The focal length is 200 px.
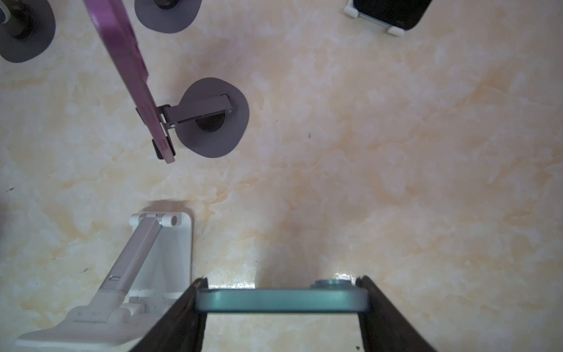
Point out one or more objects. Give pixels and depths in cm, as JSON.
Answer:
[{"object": "white folding phone stand", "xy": [153, 275], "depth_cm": 21.2}, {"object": "teal phone", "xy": [282, 299], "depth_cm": 7.0}]

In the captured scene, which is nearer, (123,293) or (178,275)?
(123,293)

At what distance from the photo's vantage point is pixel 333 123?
216 mm

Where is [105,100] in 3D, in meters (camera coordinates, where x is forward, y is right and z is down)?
(0.234, -0.208, -0.085)

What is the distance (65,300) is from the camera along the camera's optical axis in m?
0.221

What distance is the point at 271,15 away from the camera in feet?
0.751

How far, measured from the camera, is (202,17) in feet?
0.768

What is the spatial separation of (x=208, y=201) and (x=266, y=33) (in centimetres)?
19.1

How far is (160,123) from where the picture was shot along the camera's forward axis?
12.4 cm

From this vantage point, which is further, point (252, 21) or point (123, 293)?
point (252, 21)

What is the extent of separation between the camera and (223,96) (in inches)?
8.27

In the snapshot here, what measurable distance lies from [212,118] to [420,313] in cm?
28.9

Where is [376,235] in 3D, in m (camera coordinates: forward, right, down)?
(0.206, 0.101, 0.057)

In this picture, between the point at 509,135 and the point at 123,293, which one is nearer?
the point at 123,293

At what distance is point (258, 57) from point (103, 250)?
27.1 cm

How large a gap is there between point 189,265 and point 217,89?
184mm

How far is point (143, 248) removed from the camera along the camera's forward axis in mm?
176

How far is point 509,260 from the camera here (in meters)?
0.197
